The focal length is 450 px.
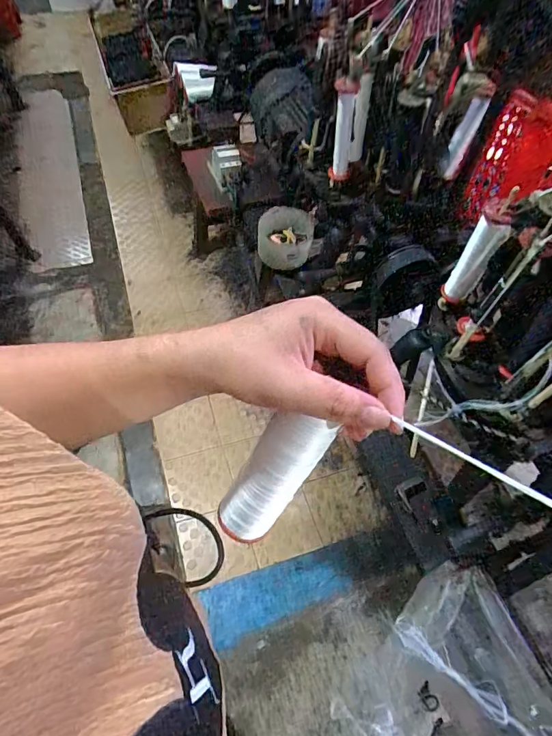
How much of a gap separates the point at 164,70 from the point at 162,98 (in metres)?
0.118

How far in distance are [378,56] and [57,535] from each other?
762mm

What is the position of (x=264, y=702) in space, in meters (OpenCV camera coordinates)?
(-0.030, 0.827, 1.108)

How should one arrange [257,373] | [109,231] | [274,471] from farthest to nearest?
1. [109,231]
2. [274,471]
3. [257,373]

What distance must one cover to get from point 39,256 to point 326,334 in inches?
73.02

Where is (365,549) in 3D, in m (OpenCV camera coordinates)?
(0.259, 0.528, 1.299)

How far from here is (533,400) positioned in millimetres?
530

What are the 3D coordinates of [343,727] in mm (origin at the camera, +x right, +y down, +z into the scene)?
(162, 864, 1076)

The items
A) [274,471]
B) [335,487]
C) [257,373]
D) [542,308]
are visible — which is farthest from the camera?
[335,487]

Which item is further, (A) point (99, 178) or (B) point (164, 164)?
(A) point (99, 178)

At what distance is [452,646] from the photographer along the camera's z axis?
0.613 metres

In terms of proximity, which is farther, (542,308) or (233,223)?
(233,223)

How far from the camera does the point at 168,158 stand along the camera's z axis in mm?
1853

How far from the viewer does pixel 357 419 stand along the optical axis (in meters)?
0.239

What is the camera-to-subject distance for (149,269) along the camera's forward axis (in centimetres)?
201.4

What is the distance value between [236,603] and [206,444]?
18.88 inches

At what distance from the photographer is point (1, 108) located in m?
2.101

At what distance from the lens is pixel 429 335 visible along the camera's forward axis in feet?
2.208

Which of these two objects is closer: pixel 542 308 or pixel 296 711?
pixel 542 308

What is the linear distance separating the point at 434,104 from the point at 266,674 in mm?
1292

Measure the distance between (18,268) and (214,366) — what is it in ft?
6.103

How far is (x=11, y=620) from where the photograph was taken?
176mm

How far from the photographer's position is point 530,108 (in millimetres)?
694
